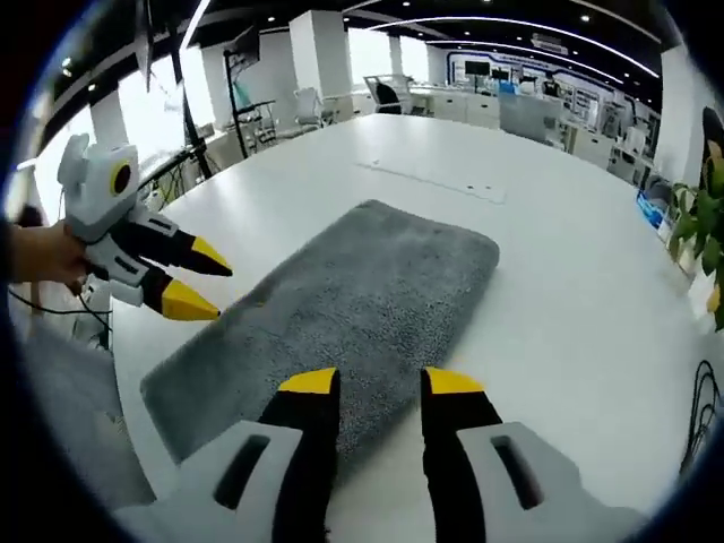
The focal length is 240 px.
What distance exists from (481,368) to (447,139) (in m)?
0.610

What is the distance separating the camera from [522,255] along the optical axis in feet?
0.782

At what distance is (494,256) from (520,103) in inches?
87.56

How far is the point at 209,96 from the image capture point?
2681mm

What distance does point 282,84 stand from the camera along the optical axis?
3.406 m

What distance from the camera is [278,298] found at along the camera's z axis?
0.204 m

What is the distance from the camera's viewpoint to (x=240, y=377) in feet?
0.488

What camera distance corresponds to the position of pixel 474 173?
0.401 meters

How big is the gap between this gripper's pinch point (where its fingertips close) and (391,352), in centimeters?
3.4

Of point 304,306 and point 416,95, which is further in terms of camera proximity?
point 416,95

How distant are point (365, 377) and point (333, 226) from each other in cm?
17.7

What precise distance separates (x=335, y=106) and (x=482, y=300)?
407.8 centimetres

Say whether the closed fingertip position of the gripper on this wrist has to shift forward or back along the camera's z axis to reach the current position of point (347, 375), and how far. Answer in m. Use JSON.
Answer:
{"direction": "forward", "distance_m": 0.023}

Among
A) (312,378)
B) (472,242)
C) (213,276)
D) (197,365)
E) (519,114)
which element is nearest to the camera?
(312,378)

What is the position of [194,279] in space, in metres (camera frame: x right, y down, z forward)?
(-0.241, 0.021, 0.254)

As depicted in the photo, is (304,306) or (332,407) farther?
(304,306)

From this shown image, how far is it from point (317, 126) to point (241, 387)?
128.68 inches

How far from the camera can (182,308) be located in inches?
5.25

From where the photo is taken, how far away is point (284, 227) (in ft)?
1.022

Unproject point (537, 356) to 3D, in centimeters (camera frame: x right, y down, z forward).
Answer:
(13.5, 7.7, 15.3)

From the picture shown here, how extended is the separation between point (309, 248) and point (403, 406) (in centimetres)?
18.2

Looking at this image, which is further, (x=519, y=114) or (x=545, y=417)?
(x=519, y=114)

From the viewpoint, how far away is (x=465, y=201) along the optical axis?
0.326 m

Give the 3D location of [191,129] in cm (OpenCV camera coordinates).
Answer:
(-67.6, -50.0, 58.4)

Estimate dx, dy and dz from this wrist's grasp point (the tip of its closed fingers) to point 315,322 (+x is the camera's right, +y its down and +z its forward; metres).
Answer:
(-0.059, -0.008, 0.057)

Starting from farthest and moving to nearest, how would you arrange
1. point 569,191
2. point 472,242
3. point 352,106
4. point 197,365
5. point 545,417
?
point 352,106, point 569,191, point 472,242, point 197,365, point 545,417

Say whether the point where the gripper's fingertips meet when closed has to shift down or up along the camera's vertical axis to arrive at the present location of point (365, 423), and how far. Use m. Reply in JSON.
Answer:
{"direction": "down", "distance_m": 0.045}
